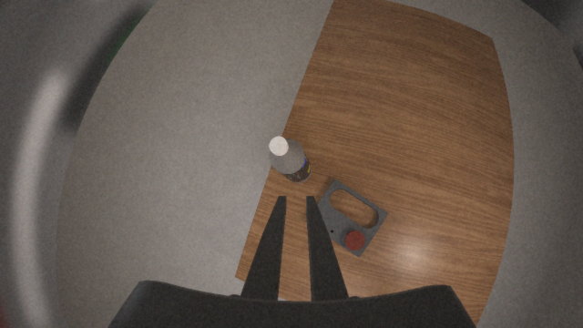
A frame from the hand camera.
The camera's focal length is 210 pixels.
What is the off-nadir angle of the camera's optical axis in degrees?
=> 19
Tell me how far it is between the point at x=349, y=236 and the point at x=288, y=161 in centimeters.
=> 21.6
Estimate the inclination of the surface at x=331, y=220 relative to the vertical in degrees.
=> 90
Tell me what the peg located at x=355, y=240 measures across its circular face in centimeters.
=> 4.4
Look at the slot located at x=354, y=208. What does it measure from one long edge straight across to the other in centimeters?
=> 5.0
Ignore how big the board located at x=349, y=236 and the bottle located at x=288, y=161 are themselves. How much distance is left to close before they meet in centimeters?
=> 5.6
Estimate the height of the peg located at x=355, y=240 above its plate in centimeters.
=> 1.6
